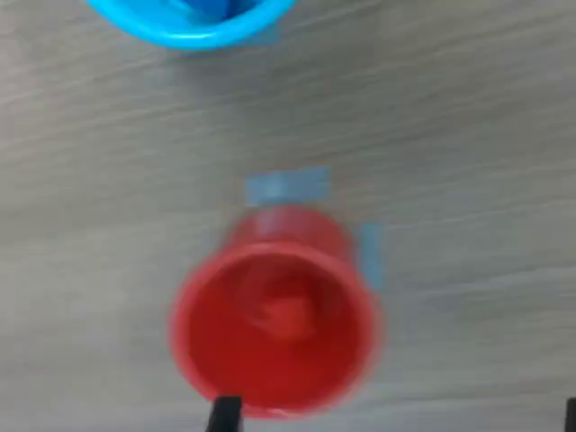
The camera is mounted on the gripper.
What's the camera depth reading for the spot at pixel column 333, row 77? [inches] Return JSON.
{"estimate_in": 10.7}

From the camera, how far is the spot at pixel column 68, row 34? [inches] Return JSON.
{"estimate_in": 10.6}

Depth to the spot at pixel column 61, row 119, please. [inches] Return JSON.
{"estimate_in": 11.3}

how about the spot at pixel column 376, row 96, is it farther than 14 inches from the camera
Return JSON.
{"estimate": false}

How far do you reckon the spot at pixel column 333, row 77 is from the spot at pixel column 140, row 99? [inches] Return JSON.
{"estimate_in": 3.9}

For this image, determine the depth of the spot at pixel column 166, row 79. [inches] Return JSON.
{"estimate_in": 10.9}

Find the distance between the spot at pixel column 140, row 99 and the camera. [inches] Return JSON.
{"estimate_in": 11.1}

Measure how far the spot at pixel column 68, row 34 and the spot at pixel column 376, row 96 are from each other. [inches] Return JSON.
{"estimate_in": 6.0}

